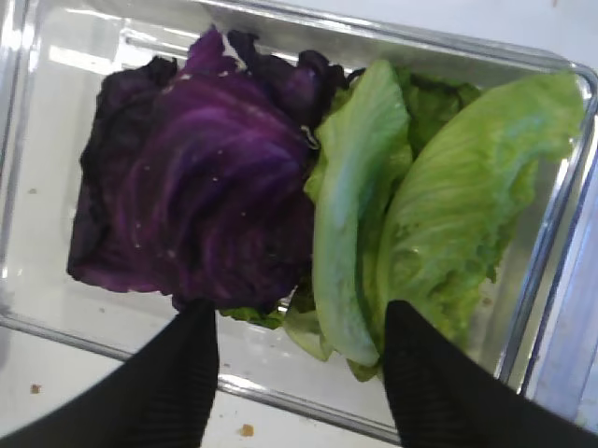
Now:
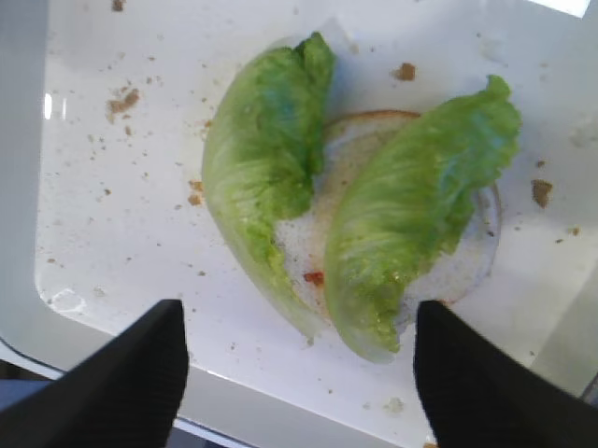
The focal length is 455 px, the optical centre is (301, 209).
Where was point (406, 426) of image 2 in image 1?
out of view
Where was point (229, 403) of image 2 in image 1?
out of view
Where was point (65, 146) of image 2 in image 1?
out of view
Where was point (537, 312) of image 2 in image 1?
out of view
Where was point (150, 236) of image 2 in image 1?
out of view
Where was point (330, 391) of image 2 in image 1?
out of view
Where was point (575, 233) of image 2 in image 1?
out of view
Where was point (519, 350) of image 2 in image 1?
out of view
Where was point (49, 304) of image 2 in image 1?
out of view
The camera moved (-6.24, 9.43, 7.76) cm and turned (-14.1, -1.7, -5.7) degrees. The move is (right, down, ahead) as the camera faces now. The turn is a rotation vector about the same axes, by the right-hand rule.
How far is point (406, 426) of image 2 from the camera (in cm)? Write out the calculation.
In image 1: out of view, so can't triangulate
Depth: about 22.1 cm
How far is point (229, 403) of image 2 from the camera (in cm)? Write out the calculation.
In image 1: out of view, so can't triangulate
Depth: about 22.8 cm
